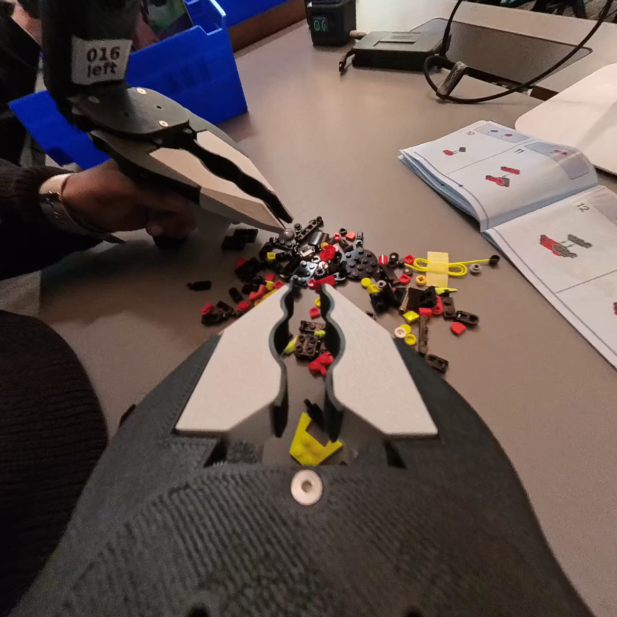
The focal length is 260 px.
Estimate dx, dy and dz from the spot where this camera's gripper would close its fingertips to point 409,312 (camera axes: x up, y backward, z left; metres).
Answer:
(-0.018, -0.039, -0.075)

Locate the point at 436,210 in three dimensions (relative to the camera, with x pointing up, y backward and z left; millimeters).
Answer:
(91, -238, -117)

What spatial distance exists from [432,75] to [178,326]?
453 mm

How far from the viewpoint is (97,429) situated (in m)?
0.19

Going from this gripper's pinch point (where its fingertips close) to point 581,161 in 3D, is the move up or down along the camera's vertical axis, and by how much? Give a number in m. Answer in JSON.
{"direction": "up", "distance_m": 0.107}

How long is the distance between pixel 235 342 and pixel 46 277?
1.177 ft

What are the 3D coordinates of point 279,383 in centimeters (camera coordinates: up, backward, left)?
(-2.2, -7.6, 0.9)

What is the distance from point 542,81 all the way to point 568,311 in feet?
0.99

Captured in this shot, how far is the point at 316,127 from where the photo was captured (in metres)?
0.34

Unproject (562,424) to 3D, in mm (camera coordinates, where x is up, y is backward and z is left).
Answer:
(-65, -145, -143)

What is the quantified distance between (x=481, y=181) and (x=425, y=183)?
0.05 m

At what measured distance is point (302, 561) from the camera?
41mm

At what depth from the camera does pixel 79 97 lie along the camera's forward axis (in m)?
0.17

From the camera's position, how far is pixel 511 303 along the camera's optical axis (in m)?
0.18

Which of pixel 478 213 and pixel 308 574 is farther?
pixel 478 213

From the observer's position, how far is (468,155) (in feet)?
0.82

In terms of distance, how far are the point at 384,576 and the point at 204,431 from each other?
0.149ft

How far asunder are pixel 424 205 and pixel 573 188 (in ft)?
0.37

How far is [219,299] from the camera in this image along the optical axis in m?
0.24

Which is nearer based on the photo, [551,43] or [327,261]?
[327,261]

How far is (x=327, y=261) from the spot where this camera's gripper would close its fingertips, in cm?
8.2

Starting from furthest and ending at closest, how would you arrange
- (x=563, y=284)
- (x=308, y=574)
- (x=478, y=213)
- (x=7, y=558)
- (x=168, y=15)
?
(x=168, y=15) > (x=478, y=213) > (x=563, y=284) > (x=7, y=558) > (x=308, y=574)

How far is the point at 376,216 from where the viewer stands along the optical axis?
0.25 meters

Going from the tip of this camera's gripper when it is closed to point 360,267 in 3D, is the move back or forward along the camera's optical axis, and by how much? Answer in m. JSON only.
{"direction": "forward", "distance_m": 0.065}

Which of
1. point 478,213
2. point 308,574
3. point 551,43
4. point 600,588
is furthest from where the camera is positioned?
point 551,43

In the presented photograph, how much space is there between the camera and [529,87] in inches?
11.89

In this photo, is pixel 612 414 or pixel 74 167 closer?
pixel 612 414
